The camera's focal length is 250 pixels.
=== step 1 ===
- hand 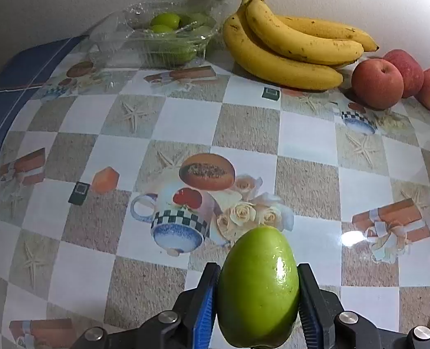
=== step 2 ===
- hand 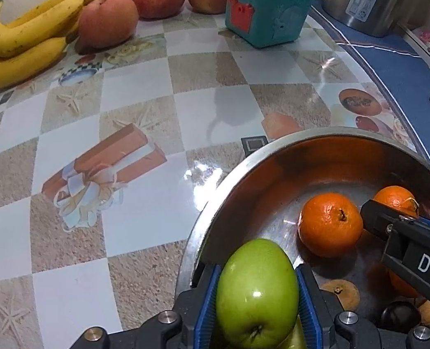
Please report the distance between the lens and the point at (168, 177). 0.174 metres
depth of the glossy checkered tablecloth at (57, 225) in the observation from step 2 0.156 metres
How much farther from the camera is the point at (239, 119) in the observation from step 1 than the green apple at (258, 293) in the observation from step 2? 0.191 metres
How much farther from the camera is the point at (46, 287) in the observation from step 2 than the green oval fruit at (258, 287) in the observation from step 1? 0.050 metres
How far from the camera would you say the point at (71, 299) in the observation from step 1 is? 0.183 metres
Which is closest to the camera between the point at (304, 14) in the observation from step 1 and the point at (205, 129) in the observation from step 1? The point at (205, 129) in the observation from step 1
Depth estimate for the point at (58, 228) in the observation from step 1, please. 0.218 metres
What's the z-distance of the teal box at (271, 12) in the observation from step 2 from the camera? 0.213 metres
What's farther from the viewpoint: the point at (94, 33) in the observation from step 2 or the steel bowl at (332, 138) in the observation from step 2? The point at (94, 33) in the observation from step 2
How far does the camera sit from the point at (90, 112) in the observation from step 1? 0.288 metres
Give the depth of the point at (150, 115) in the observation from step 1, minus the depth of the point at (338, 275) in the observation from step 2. 0.139 metres
